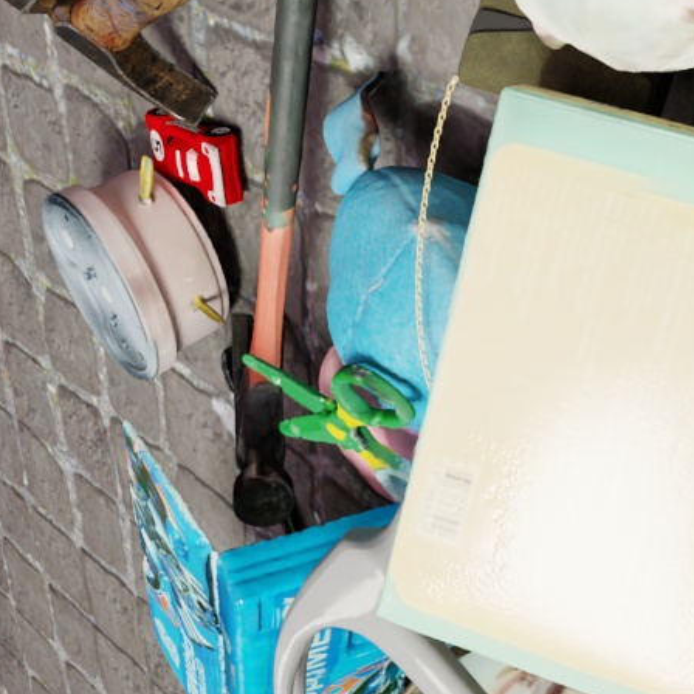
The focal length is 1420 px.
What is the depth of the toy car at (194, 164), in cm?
77.7
